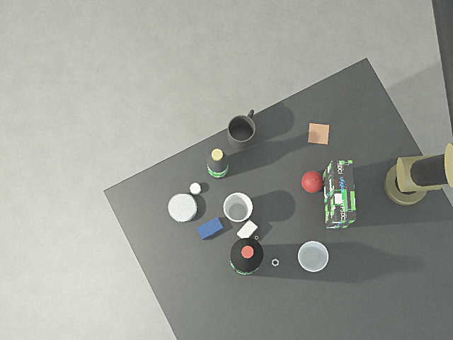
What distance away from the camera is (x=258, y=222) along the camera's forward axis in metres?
2.335

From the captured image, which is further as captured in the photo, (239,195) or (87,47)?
(87,47)

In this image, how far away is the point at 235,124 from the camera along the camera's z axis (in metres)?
2.368

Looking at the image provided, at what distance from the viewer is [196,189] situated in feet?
7.620

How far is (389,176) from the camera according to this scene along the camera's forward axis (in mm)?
2323

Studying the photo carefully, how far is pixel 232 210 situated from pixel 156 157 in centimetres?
76.8

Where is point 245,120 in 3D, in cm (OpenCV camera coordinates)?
(5.8, -14.6, 233.0)

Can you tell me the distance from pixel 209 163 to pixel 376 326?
0.676 m

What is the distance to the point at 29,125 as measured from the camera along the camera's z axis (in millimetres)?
3053

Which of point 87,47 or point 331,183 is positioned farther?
point 87,47

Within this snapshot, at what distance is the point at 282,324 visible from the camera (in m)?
2.280

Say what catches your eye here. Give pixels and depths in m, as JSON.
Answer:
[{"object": "bottle", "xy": [246, 256], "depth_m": 2.006}, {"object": "can", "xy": [182, 207], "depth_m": 2.308}]

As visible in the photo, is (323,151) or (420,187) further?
(323,151)

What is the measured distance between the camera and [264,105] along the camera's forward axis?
3064mm

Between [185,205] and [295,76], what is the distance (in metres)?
0.990

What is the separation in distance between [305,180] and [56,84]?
1.242m

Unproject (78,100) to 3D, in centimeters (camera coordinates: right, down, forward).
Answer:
(-57.7, -27.3, 307.1)

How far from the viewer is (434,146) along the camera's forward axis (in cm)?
303.2
